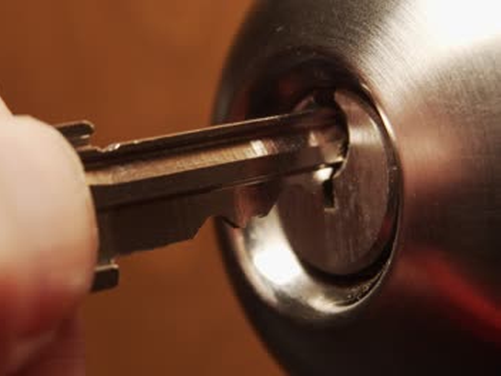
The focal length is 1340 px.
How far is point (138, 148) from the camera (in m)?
0.099
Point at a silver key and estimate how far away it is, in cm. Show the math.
Pixel: (197, 177)
Edges: (97, 208), (345, 131)
Size in the image = √((345 − 97)² + (208 − 131)²) = 260 px
True size ≈ 2.0 cm
Distance from the camera = focal length × true size / size in the image = 1340 × 2.0 / 260 = 10.3 cm
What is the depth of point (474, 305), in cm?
10.4
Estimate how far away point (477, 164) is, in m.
0.102
